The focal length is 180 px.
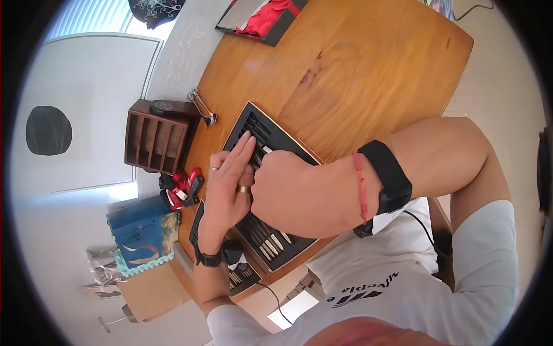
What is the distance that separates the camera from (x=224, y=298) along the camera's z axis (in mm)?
319

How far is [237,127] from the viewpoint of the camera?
311mm

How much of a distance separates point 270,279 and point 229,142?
312 mm

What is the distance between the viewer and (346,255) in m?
0.407

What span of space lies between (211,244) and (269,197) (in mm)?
179

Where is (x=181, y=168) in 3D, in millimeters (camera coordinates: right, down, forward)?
(-307, -14, 477)

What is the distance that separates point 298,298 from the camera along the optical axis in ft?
1.869

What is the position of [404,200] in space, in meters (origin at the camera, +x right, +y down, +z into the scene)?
(0.105, 0.024, 0.125)

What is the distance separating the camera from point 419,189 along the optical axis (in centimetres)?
12.0

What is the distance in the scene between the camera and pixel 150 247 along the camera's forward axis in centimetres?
46.5

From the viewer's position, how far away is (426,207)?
337 mm

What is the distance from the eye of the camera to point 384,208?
0.128 metres

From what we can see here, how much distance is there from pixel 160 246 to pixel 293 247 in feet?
2.033

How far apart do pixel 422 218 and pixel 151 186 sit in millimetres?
859

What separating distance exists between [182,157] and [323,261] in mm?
520

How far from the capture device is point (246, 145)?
11.12 inches

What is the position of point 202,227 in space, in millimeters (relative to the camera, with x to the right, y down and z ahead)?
(-147, 99, 288)
